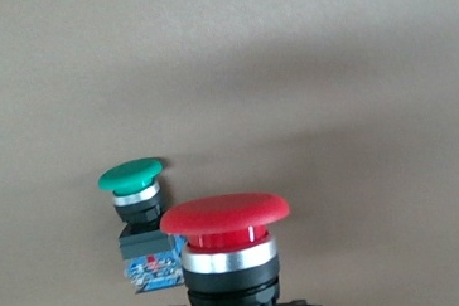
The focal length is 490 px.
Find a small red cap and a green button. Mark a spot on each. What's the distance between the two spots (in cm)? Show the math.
Small red cap: pixel (218, 223), depth ≈ 14.5 cm
Green button: pixel (131, 176), depth ≈ 28.2 cm
Gap across the image ≈ 6.8 cm
Depth gap = 28.2 − 14.5 = 13.7 cm
Straight-line distance = √(gap across the image² + depth gap²) = √(6.8² + 13.7²) = 15.3 cm
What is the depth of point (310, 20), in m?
0.286
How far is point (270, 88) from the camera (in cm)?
29.7
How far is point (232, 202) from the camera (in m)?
0.161
